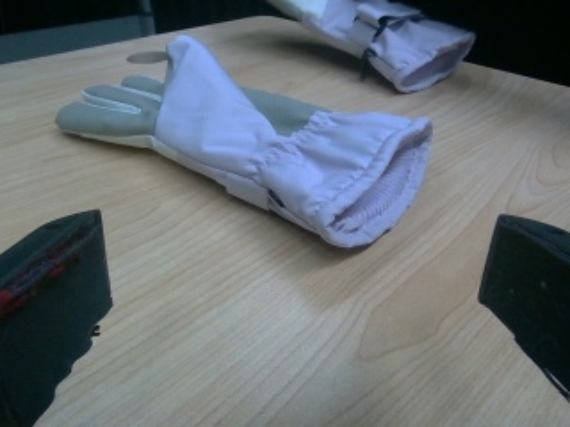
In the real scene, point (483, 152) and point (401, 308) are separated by 16.0 cm, point to point.
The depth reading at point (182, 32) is 51.7 cm.
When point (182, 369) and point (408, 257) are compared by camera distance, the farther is point (408, 257).
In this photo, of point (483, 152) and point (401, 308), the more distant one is point (483, 152).
